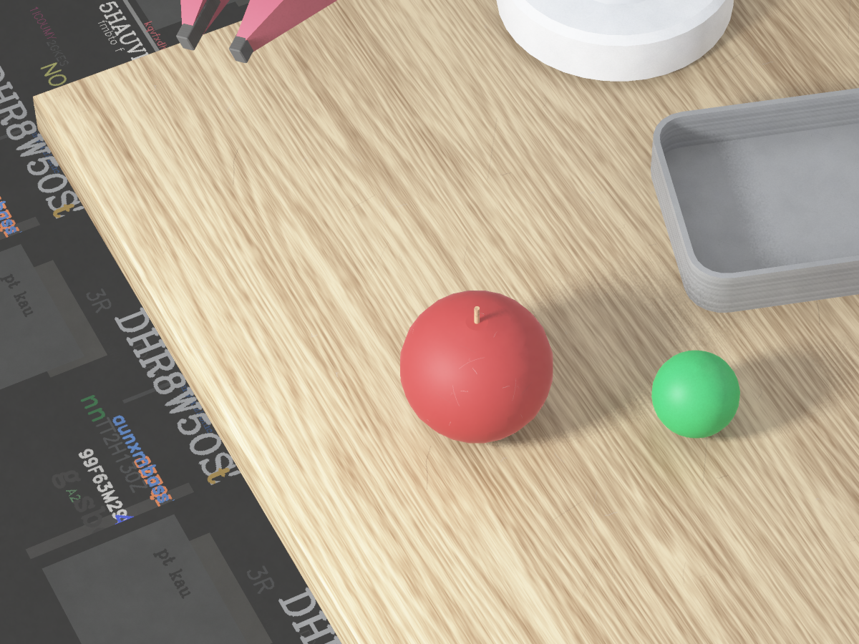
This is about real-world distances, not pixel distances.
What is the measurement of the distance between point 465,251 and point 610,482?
0.163m

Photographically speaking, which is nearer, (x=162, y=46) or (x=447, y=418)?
(x=447, y=418)

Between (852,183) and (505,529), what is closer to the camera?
(505,529)

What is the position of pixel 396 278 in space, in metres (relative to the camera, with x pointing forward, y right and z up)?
(1.553, -0.017, 0.022)

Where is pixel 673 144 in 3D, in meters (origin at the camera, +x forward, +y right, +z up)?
(1.601, 0.128, 0.093)

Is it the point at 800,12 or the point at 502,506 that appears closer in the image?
the point at 502,506

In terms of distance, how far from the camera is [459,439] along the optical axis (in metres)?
1.464

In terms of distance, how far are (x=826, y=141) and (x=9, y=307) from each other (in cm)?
125.2

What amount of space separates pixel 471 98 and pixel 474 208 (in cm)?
7.9

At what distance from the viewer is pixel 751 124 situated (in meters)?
1.600

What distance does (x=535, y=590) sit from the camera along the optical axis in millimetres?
1431

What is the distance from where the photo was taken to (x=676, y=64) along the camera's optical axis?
1635 millimetres

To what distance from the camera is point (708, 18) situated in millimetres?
1626

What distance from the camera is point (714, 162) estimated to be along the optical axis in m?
1.598

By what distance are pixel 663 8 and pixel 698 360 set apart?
0.247 meters

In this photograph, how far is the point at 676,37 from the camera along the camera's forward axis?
1619mm

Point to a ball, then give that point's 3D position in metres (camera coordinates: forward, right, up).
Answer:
(696,393), at (1.456, 0.128, -0.034)

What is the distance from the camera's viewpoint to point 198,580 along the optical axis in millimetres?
2523
